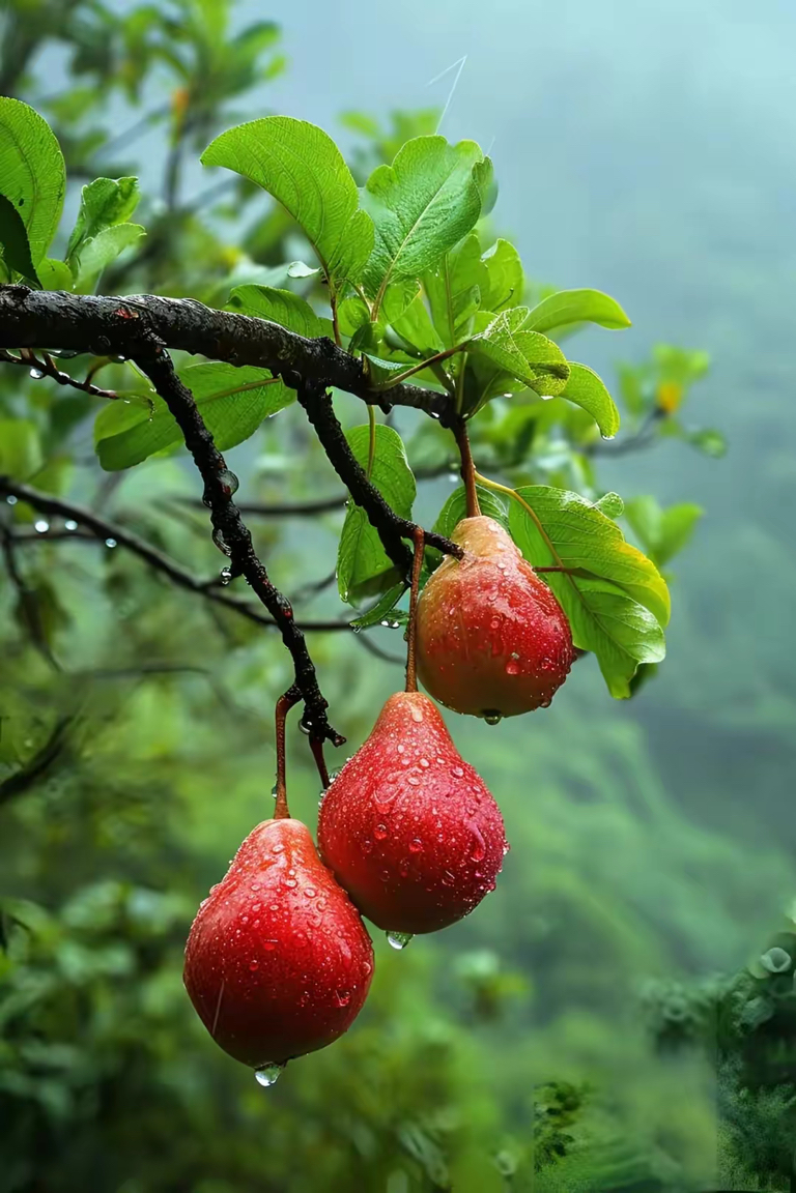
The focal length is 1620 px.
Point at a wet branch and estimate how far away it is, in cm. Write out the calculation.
Position in the image: (362, 484)
Edges: (290, 378), (409, 572)
Span in pixels = sqrt((409 - 290)^2 + (572 - 378)^2) = 228 px
True span ≈ 8.8 cm
Depth = focal length * true span / span in pixels = 1620 * 8.8 / 228 = 62.5 cm
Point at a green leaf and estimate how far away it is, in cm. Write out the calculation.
Position in the image: (606, 586)
Edges: (533, 486), (649, 662)
Span in pixels = sqrt((649 - 533)^2 + (662 - 486)^2) = 211 px
True span ≈ 8.7 cm
Depth = focal length * true span / span in pixels = 1620 * 8.7 / 211 = 66.8 cm
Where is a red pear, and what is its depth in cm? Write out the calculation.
Position in the image: (277, 951)
Edges: (269, 1082), (286, 817)
Span in pixels = sqrt((286 - 269)^2 + (1082 - 817)^2) = 266 px
True span ≈ 8.8 cm
Depth = focal length * true span / span in pixels = 1620 * 8.8 / 266 = 53.6 cm
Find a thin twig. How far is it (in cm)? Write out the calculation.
Position in the image: (235, 530)
Edges: (152, 344), (336, 745)
Span in pixels = sqrt((336 - 152)^2 + (745 - 344)^2) = 441 px
True span ≈ 15.8 cm
Depth = focal length * true span / span in pixels = 1620 * 15.8 / 441 = 58.0 cm
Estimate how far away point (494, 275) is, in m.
0.709
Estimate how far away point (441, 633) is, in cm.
58.8
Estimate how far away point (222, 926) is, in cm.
53.7
